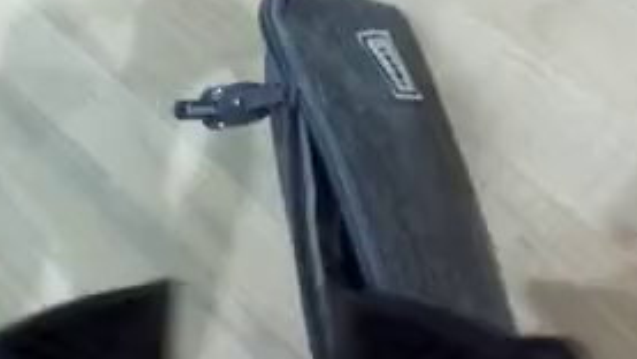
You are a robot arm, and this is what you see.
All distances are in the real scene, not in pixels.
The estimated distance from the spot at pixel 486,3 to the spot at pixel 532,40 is 1.1 in.
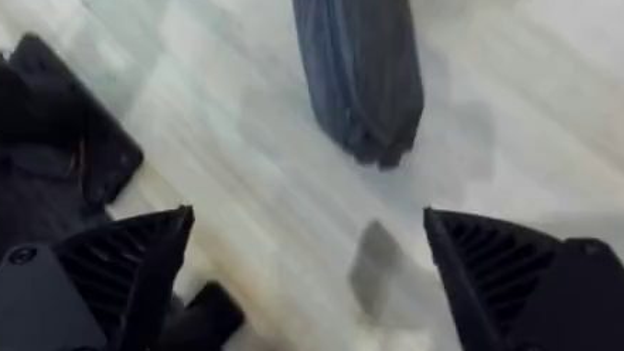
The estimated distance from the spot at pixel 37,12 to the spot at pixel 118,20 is 4.4 in.
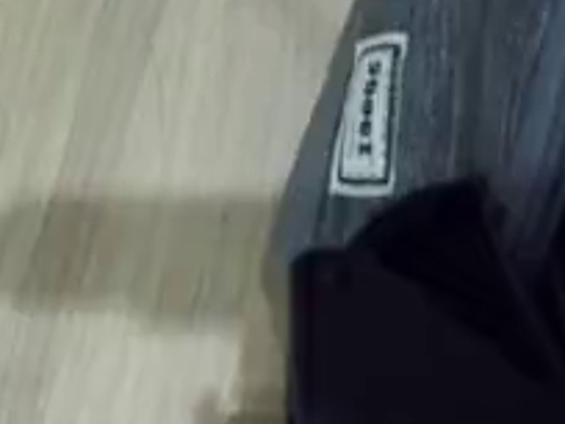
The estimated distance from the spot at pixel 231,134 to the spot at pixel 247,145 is 0.2 in.
